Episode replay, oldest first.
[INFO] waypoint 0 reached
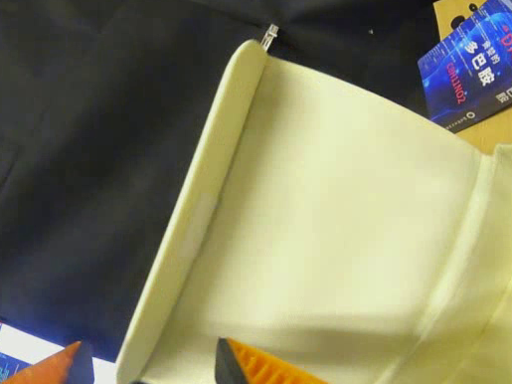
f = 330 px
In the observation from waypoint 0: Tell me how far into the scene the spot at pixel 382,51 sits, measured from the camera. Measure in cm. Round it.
~83 centimetres

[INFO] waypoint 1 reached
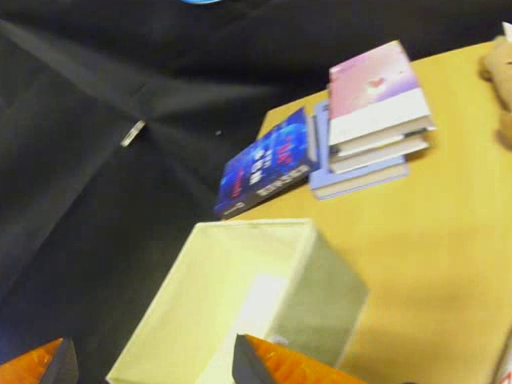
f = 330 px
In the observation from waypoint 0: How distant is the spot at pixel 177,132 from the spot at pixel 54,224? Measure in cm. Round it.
~40 centimetres

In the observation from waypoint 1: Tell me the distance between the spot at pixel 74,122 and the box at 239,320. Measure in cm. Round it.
~93 centimetres

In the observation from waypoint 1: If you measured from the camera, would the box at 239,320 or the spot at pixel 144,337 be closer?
The spot at pixel 144,337

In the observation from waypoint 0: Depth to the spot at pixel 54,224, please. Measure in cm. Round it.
~67 centimetres

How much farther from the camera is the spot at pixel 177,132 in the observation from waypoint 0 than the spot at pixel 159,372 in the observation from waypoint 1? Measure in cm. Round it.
39 centimetres

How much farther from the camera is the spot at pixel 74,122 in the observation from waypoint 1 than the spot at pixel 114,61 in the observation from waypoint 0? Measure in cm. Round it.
24 centimetres

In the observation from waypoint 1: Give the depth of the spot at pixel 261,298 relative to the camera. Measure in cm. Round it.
~47 centimetres

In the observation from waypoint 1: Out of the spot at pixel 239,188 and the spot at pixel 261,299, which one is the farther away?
The spot at pixel 239,188

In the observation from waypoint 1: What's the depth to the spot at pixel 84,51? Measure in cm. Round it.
~95 centimetres

